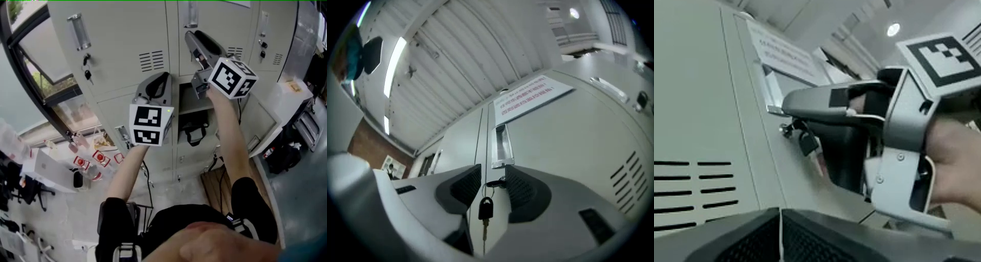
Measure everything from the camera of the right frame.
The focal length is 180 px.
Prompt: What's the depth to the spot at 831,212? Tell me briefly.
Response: Around 21.2 centimeters.

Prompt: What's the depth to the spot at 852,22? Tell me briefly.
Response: Around 448.2 centimeters.

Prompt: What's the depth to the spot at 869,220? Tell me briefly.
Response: Around 27.0 centimeters.

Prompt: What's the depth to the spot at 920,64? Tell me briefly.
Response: Around 13.2 centimeters.

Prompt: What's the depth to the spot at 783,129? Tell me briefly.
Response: Around 22.1 centimeters.

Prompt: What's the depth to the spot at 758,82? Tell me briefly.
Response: Around 23.7 centimeters.

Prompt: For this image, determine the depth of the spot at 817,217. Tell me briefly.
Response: 10.1 centimeters, roughly.

